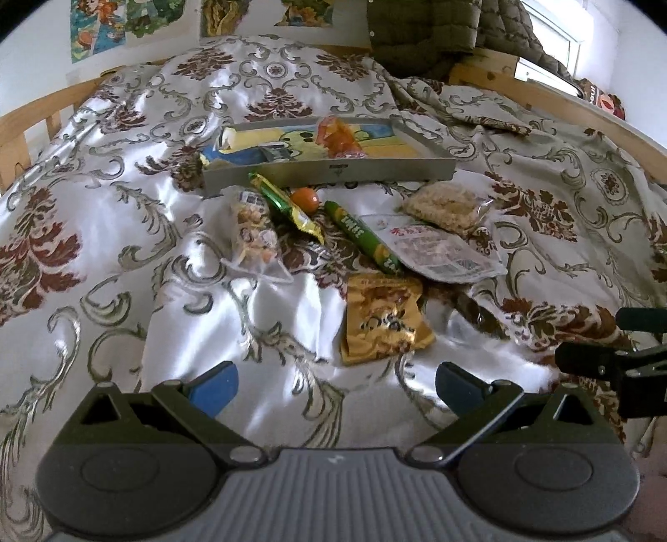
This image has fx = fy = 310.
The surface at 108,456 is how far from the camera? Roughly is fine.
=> Approximately 5 centimeters
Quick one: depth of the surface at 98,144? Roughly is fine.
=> Approximately 36 centimeters
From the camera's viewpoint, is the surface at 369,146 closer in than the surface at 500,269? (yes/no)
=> No
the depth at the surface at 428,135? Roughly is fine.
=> Approximately 54 centimeters
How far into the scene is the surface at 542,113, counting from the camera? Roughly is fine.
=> Approximately 52 centimeters
